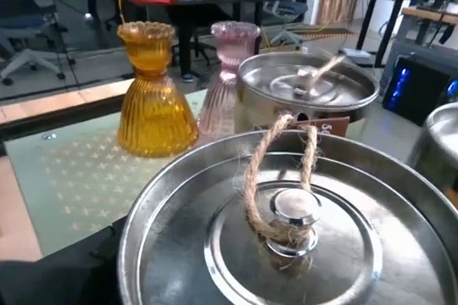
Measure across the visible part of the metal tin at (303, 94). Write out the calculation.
Real span ≈ 6.8 cm
Edges: (237, 91), (375, 98)
Apparent span = sqrt((375 - 237)^2 + (98 - 91)^2) = 138 px
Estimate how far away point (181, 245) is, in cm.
7.6
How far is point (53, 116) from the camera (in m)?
0.498
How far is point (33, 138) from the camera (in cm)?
22.6
